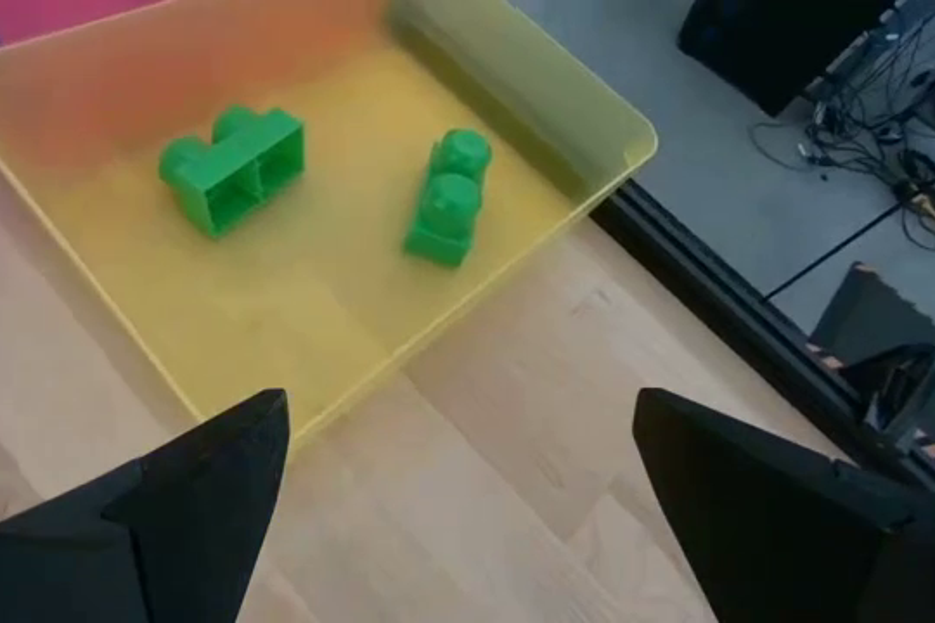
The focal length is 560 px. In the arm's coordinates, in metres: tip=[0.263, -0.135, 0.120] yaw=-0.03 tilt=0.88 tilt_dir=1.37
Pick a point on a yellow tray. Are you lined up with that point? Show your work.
Yellow tray: pixel (58, 70)
Spot straight below the gripper: (363, 519)
Gap right in the picture ~ -0.139 m
Gap up in the picture ~ 0.154 m
Picture right, in the arm's axes = (cos(yaw), sin(yaw)) = (cos(-0.03), sin(-0.03)) = (1.000, -0.030)
Picture up, in the arm's axes = (-sin(yaw), cos(yaw)) = (0.030, 1.000)
Move = gap right * picture right + gap up * picture up = -0.139 * (1.000, -0.030) + 0.154 * (0.030, 1.000) = (-0.134, 0.158) m
Goal = tip + move = (0.263, -0.135) + (-0.134, 0.158) = (0.129, 0.023) m
Distance to move = sqrt((-0.134)**2 + 0.158**2) = 0.207 m
Lined up (within 0.02 m)? 0.207 >= 0.02, so no
